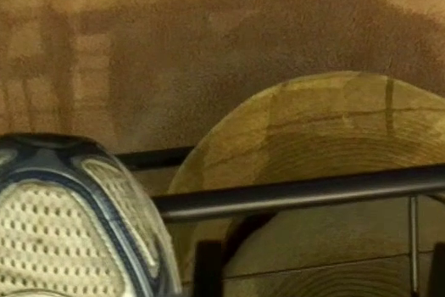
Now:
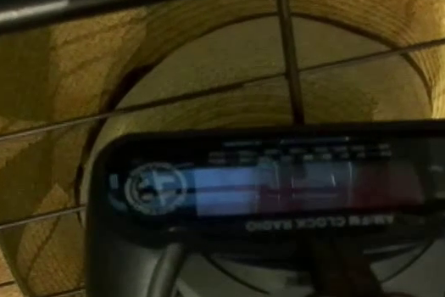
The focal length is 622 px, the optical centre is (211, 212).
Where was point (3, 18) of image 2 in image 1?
[232, 208]
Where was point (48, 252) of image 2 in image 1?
out of view
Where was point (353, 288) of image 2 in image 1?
on the gripper
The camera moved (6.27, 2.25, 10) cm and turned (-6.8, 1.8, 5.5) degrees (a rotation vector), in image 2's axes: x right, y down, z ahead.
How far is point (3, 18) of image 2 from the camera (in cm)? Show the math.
In image 1: (232, 208)
Lens distortion: small
Corrected for the turn = (232, 208) rotated by (6.8, -1.8, -5.5) degrees = (209, 133)
Shift in x = 209 - 3 = 206 px
Pixels from centre = 209 - 211 = -2 px
Depth = (focal length * move right - pixels from centre * move ahead) / shift = (622 * 6.27 - (-2) * 10) / 206 = (3899.94 - (-20)) / 206 = 3919.94 / 206 = 19.0 cm
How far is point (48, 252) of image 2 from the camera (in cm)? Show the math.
In image 1: out of view, so can't triangulate
Estimated depth ~ 34.1 cm
